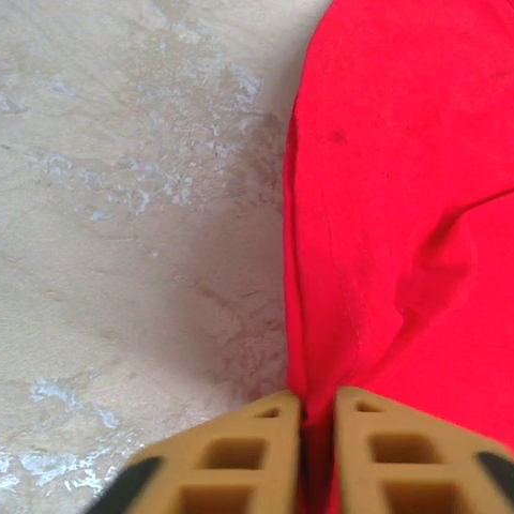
In this image, the cloth at (455, 246) sits on the gripper's right.
Only counting the approach direction, the cloth at (455, 246) is forward of the fingertip plane by 17.3 centimetres.
